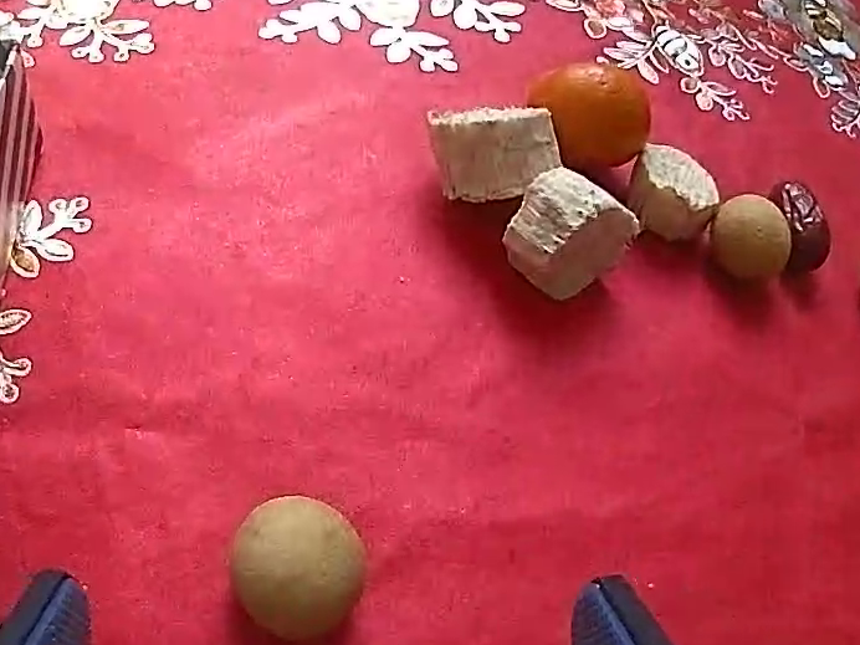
<question>Sweeping across the image from its right edge, which of the beige chunk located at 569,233 or the small tan round fruit located at 300,558 would the gripper draw level with first?
[A] the small tan round fruit [B] the beige chunk</question>
<answer>B</answer>
<question>For someone facing the lens head-on, which arm, right or left, would have to reach across their body to touch the beige chunk?
[A] left [B] right</question>
<answer>B</answer>
<question>To shove the small tan round fruit located at 300,558 toward the middle of the image, which side of it do you press on, right or left?
[A] left [B] right</question>
<answer>A</answer>
